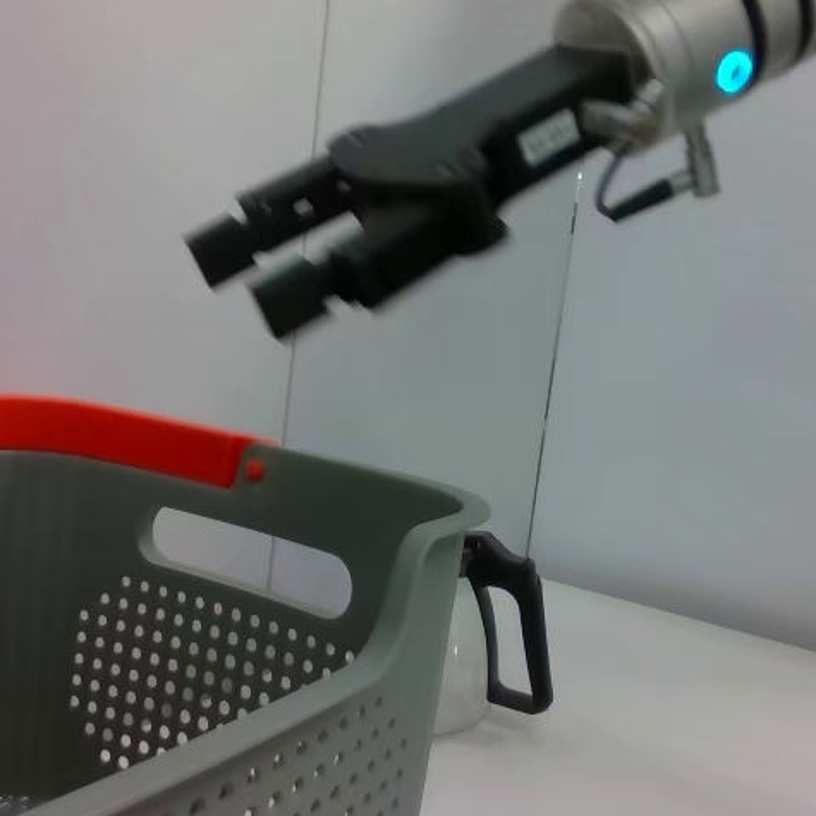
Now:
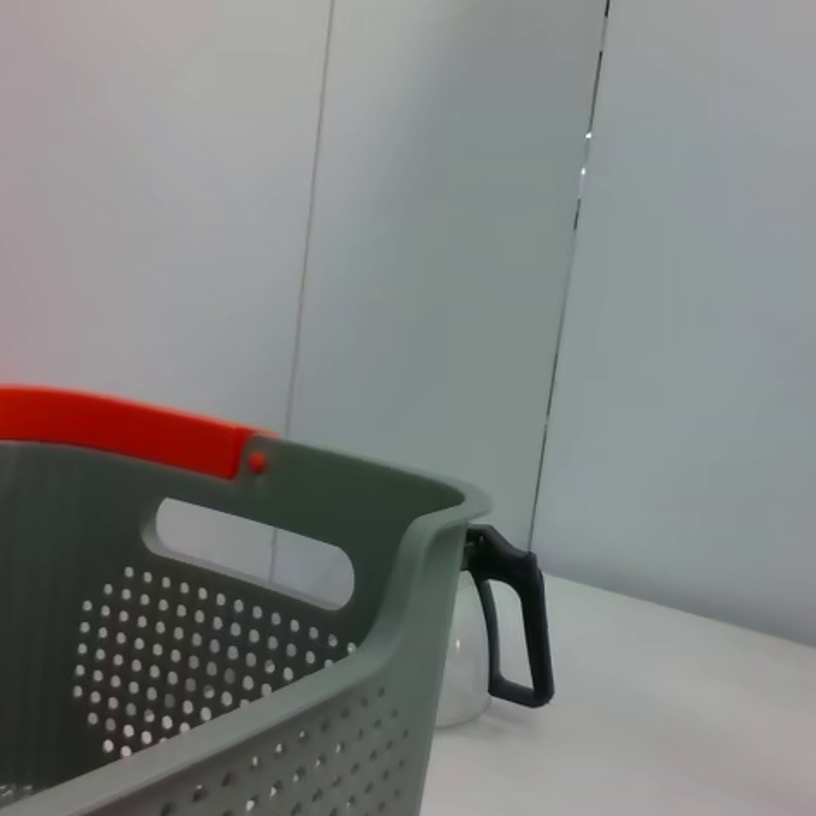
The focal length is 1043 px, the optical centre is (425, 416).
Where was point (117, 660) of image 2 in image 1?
[114, 670]
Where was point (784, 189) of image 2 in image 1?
[779, 194]
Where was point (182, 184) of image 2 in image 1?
[178, 192]
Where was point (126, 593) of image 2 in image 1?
[123, 603]
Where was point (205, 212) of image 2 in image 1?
[201, 219]
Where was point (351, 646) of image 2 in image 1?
[349, 655]
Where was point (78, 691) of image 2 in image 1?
[74, 701]
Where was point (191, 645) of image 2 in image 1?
[188, 654]
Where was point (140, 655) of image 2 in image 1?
[137, 665]
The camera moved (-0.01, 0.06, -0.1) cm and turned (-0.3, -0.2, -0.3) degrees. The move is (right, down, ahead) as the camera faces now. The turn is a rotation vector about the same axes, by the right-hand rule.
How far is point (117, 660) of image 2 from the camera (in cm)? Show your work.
Match in image 1: (114, 670)
Lens distortion: small
With the camera's turn undone = (114, 670) rotated by (0.3, 0.2, 0.3) degrees = (117, 662)
Parallax in y = 662 - 660 = 2 px, too small to triangulate
Depth by eye ≈ 46.7 cm
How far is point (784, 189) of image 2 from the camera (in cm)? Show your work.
Match in image 1: (779, 194)
Lens distortion: small
With the camera's turn undone = (779, 194) rotated by (0.3, 0.2, 0.3) degrees = (785, 190)
Parallax in x = 785 - 784 = 1 px, too small to triangulate
Depth by eye ≈ 90.2 cm
